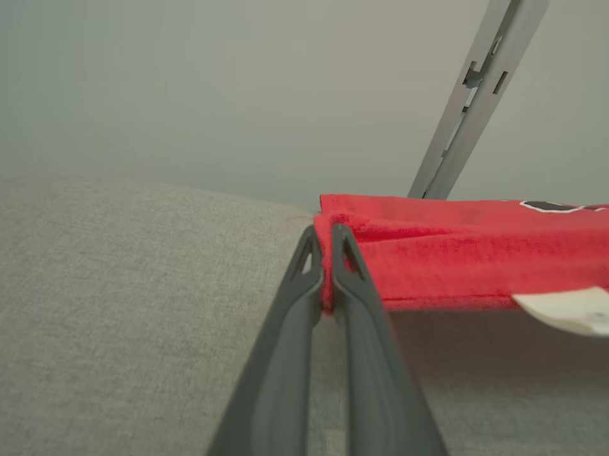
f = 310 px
What's the camera depth reading for pixel (323, 58)?
43.2 cm
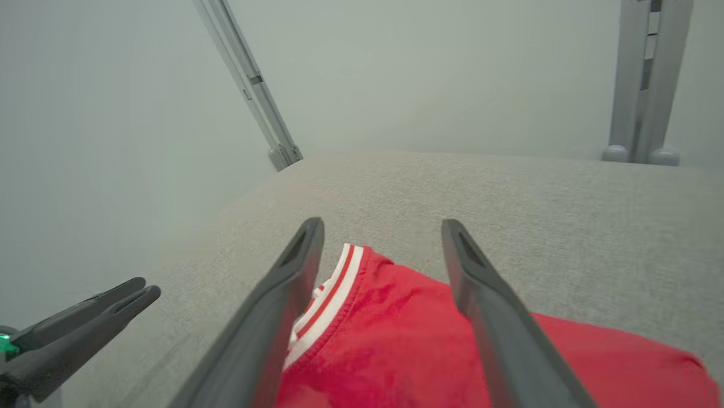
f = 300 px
What's the camera depth reading for pixel (532, 227)?
25.6 cm
